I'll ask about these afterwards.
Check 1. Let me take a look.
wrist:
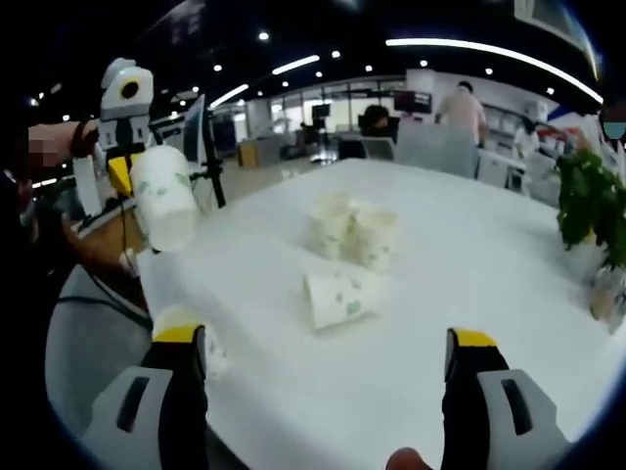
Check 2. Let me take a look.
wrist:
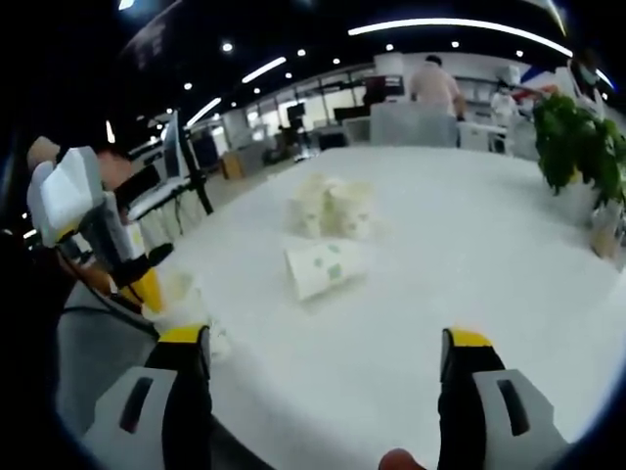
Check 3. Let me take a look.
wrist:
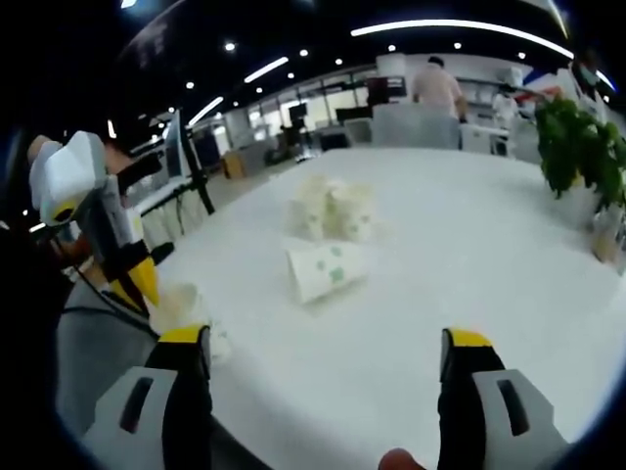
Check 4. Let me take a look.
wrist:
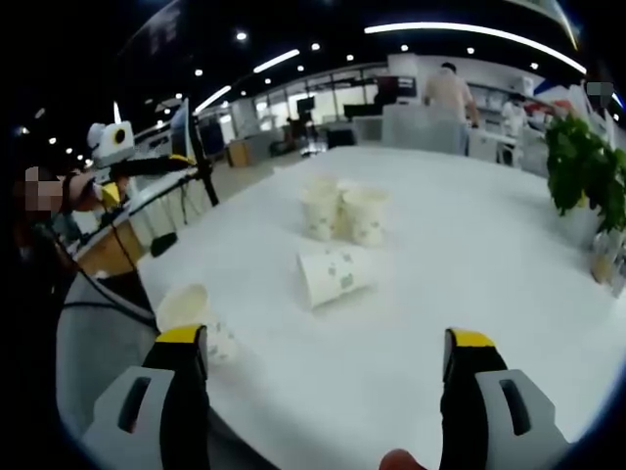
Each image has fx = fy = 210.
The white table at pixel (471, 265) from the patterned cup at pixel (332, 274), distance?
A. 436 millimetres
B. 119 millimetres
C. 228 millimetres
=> C
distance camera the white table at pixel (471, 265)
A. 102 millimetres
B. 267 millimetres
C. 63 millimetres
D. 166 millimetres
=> B
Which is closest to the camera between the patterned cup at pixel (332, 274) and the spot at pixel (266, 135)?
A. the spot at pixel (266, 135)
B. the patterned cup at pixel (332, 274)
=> B
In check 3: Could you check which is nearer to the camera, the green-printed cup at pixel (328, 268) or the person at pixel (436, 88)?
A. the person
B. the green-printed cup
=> B
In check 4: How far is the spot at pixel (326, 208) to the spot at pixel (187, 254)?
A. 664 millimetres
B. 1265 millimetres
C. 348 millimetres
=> C
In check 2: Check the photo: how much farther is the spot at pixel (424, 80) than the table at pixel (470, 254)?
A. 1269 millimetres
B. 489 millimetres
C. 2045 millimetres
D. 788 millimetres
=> A
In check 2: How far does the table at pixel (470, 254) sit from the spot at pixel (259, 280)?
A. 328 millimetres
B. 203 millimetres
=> A
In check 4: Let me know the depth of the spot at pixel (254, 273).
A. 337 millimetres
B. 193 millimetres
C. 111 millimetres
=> A
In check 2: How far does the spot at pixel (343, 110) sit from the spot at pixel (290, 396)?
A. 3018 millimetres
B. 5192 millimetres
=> B
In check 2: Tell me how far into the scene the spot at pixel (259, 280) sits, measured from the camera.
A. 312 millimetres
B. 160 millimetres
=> A
